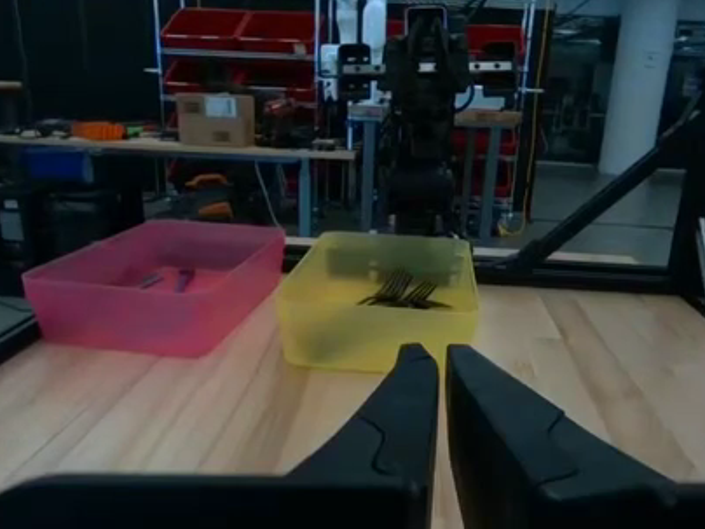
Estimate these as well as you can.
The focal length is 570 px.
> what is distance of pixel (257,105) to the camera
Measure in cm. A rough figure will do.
roughly 275 cm
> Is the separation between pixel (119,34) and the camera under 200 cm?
no
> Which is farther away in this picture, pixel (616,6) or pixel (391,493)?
pixel (616,6)
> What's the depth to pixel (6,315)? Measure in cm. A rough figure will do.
roughly 267 cm
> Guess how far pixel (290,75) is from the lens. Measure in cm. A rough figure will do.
roughly 361 cm
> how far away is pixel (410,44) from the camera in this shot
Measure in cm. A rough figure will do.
roughly 53 cm
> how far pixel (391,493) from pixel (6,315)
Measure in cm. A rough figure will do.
roughly 307 cm
